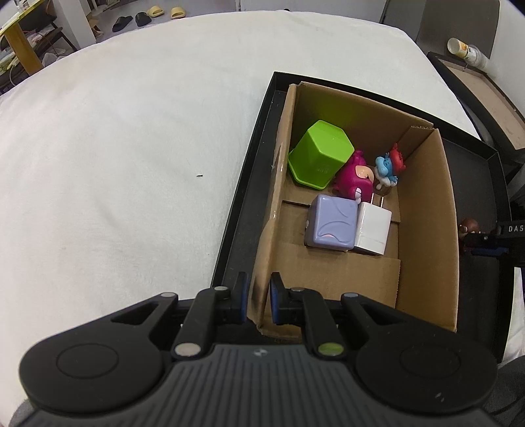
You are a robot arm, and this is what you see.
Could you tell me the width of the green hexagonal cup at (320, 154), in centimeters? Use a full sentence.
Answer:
The true width of the green hexagonal cup at (320, 154) is 4.6 cm.
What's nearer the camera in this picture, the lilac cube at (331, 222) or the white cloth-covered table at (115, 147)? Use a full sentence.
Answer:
Depth-wise, of the lilac cube at (331, 222) and the white cloth-covered table at (115, 147), the nearer is the lilac cube.
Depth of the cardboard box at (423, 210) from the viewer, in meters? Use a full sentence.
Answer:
In camera coordinates, the cardboard box at (423, 210) has a depth of 0.200 m.
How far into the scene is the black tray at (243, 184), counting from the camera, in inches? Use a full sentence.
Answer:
The range from the camera to the black tray at (243, 184) is 9.9 in.
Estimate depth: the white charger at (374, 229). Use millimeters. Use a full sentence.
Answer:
The distance from the camera to the white charger at (374, 229) is 220 mm.
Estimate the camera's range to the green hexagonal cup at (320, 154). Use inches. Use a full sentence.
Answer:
The depth of the green hexagonal cup at (320, 154) is 8.1 in.
